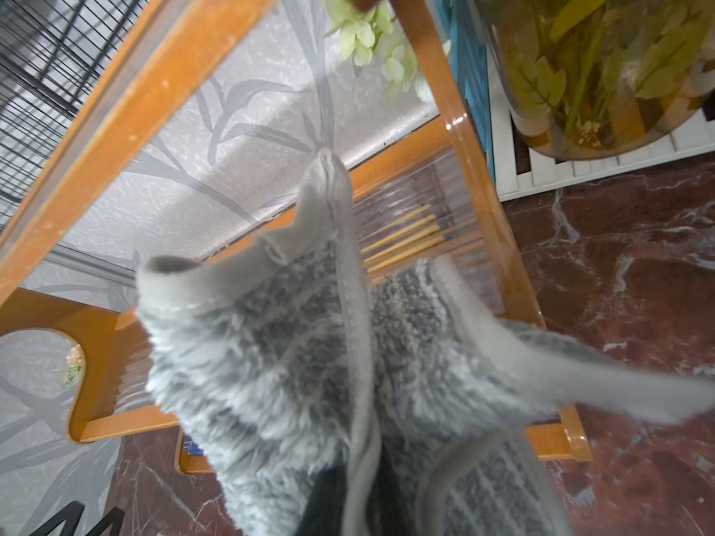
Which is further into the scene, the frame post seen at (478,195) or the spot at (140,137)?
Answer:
The frame post seen at (478,195), it's more distant.
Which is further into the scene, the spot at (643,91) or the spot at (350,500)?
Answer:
The spot at (643,91), it's more distant.
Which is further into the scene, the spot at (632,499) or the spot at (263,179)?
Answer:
The spot at (263,179), it's more distant.
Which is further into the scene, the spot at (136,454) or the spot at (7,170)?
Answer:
The spot at (136,454), it's more distant.
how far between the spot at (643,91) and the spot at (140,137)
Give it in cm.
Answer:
Roughly 31.9 centimeters.
